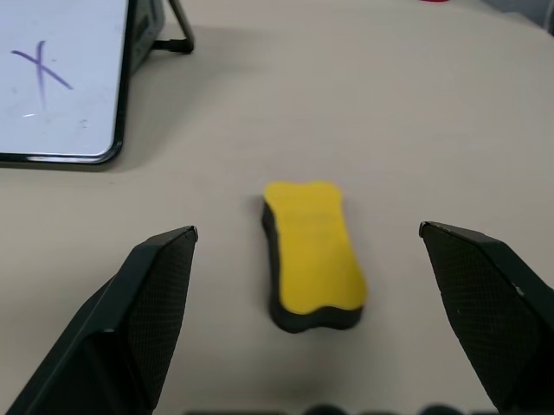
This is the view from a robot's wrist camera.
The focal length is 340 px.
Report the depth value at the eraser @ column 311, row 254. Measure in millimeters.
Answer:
154 millimetres
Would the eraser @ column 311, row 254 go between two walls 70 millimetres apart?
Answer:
Yep
